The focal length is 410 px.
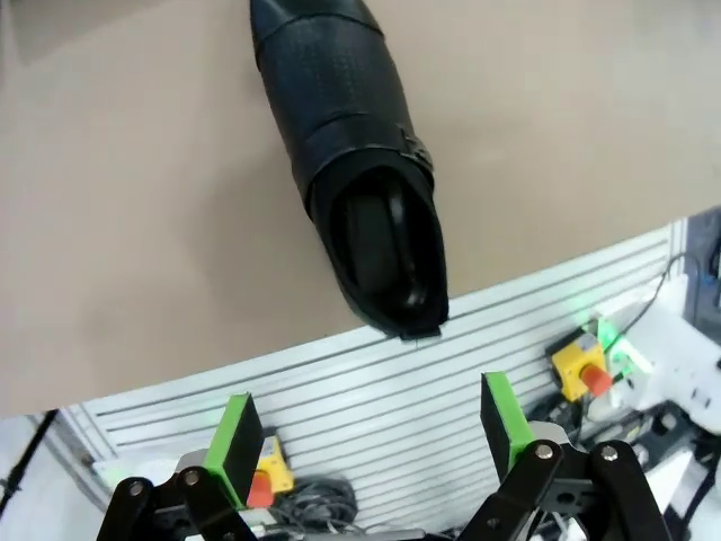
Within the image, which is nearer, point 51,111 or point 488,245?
point 51,111

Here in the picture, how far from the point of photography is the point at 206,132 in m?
0.261

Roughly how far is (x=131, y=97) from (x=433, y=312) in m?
0.256

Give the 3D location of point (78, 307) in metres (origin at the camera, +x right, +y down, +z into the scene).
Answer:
(-0.239, 0.025, 0.284)

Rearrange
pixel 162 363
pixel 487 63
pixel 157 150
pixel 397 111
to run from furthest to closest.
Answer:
pixel 162 363, pixel 487 63, pixel 157 150, pixel 397 111

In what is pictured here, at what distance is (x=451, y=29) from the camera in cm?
26.5

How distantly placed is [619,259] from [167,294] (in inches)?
23.87

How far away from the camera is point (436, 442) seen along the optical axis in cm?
61.5

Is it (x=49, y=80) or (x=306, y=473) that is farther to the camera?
(x=306, y=473)

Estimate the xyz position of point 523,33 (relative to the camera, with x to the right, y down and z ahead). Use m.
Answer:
(0.130, -0.198, 0.273)

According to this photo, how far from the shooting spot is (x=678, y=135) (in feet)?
1.103

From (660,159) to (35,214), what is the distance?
0.591 metres

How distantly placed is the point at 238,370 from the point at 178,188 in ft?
0.953

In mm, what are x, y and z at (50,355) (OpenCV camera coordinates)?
(-288, 72, 292)

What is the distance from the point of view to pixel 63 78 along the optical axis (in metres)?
0.218

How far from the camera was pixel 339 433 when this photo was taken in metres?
0.566

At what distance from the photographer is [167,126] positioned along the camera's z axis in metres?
0.253

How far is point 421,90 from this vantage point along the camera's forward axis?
0.279 meters

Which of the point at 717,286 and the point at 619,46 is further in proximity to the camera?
the point at 717,286

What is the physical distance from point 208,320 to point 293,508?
1.364 feet

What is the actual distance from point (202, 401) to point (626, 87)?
2.028ft

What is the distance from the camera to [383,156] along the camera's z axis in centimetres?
19.8

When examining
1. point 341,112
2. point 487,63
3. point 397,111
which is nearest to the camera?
point 341,112
